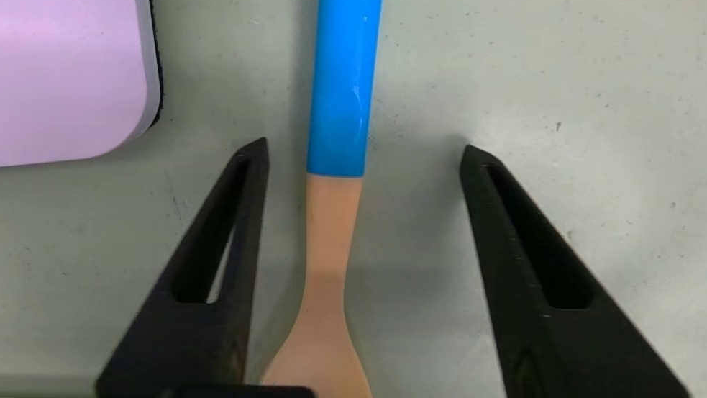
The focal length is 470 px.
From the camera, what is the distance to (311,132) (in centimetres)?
12.5

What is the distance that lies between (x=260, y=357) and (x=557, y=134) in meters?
0.11

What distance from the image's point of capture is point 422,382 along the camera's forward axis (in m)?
0.15

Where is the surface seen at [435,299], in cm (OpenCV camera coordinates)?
(2.4, 3.0, 14.3)

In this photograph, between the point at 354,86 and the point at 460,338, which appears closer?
the point at 354,86

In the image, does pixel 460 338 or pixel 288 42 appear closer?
pixel 288 42

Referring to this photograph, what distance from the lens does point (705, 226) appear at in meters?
0.14

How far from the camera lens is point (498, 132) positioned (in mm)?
132

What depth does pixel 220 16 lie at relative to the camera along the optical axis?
0.12 metres

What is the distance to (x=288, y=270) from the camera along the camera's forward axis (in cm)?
14.1

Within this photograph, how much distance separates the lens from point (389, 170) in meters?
0.13

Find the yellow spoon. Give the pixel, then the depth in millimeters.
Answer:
[329, 324], 135 millimeters

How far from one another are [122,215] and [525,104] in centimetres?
11.9

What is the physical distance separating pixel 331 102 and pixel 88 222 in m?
0.08

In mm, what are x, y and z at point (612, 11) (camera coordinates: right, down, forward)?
(69, -50, 126)

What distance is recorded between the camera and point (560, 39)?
12.7 cm

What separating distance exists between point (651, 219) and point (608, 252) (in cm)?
1.5
